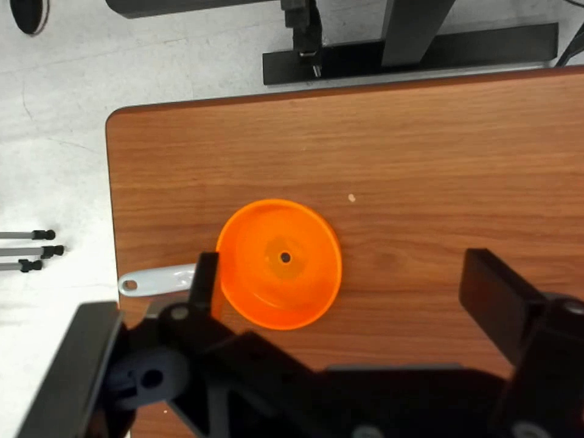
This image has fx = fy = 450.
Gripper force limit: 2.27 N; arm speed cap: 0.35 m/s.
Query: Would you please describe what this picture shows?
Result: A view from above past a dark gripper shows a round orange dish and a light-coloured handle on a brown wooden table, with a pale floor and dark metal supports around it.
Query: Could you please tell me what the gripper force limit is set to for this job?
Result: It is 2.27 N.
Query: In terms of distance from the camera, does the spot at pixel (502, 38) exceed the point located at (280, 267)? Yes or no?
Result: Yes.
Query: Camera distance of the spot at pixel (342, 105)? (in inches) Round it. Write numbers in words.
Result: Twelve inches.
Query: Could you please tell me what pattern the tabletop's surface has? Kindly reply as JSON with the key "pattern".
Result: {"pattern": "wood grain"}
